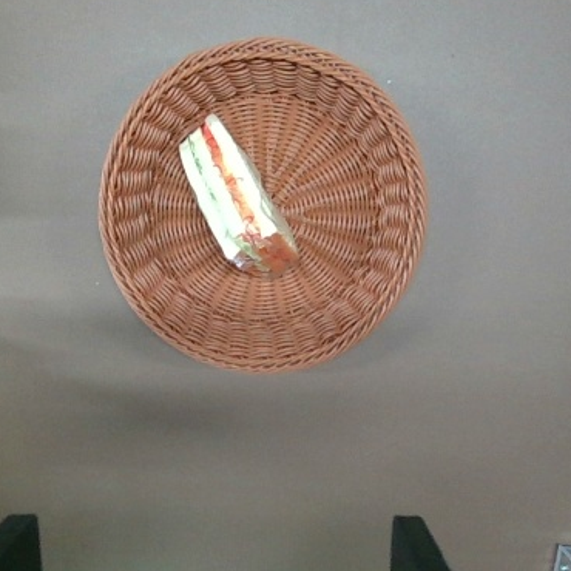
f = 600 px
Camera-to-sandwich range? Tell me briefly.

Its depth is about 485 millimetres.

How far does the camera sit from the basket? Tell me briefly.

Maybe 567 millimetres.

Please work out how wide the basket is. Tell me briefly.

The basket: about 292 millimetres.

